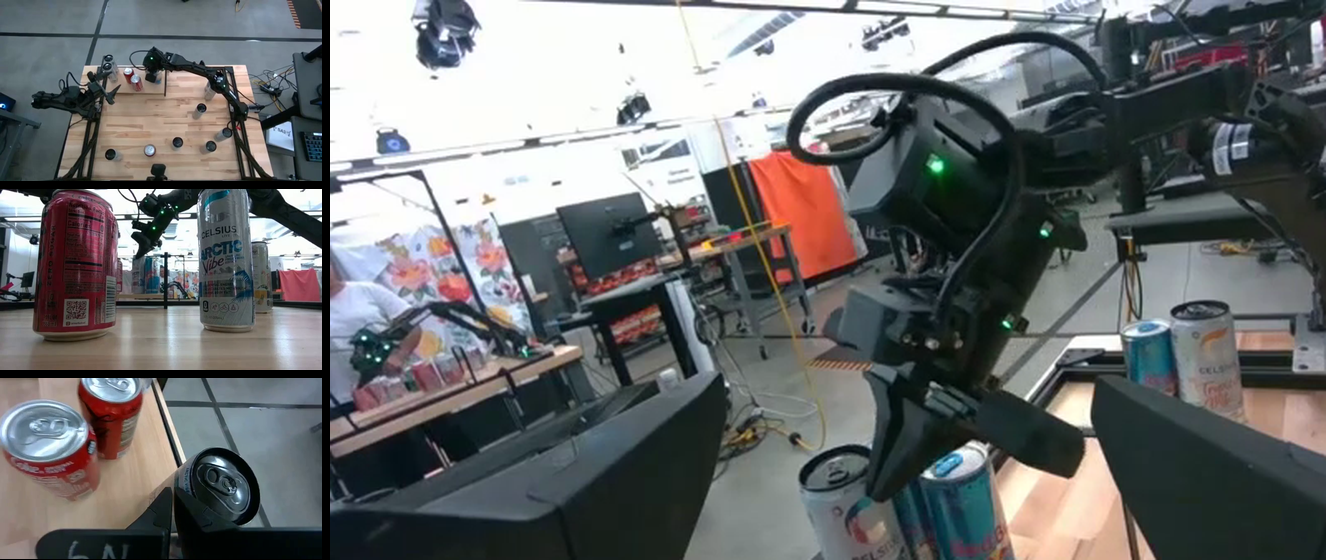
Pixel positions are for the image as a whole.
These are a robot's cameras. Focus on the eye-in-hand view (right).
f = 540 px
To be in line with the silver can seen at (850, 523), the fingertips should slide 1.9cm to the left.
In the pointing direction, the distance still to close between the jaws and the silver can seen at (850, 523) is 18.1cm.
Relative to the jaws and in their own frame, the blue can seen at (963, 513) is 5.7cm to the right, 19.8cm down and 19.1cm forward.
